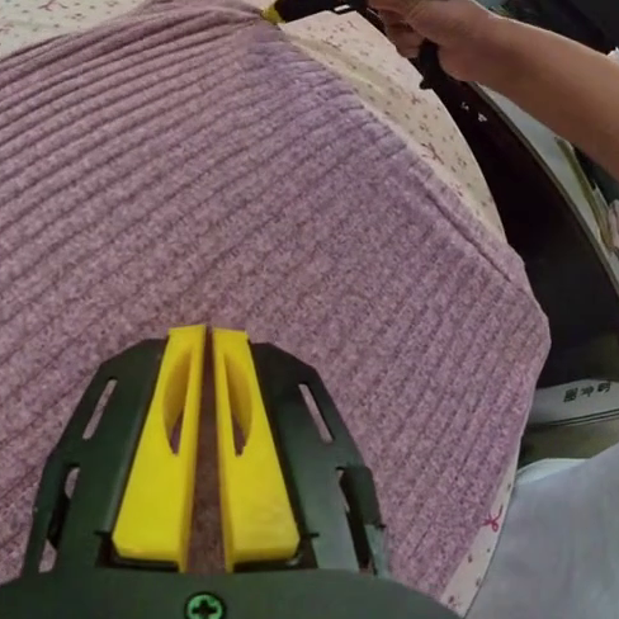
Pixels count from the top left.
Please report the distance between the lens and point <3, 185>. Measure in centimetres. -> roughly 15.6 centimetres
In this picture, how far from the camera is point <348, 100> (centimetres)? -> roughly 31.2 centimetres
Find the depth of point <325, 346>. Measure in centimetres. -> roughly 21.3 centimetres
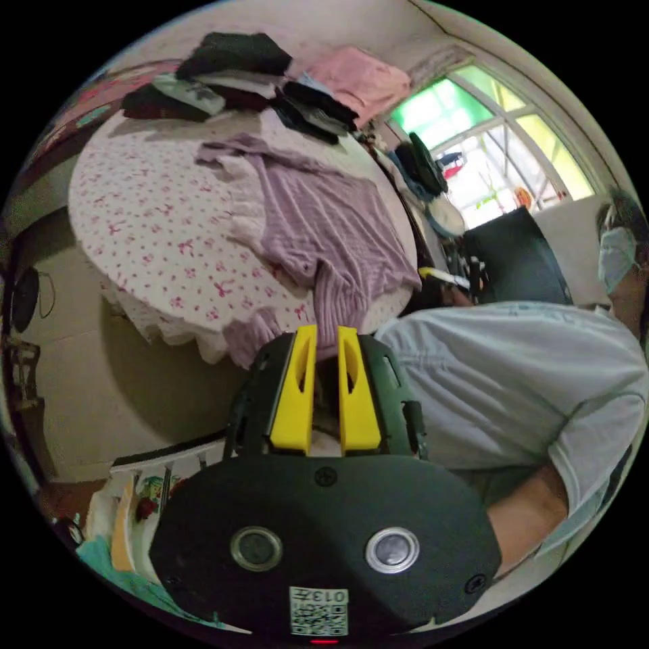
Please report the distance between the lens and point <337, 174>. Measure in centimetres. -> roughly 54.7 centimetres
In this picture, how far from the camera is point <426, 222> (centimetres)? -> roughly 106.2 centimetres
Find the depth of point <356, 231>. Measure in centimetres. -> roughly 52.2 centimetres
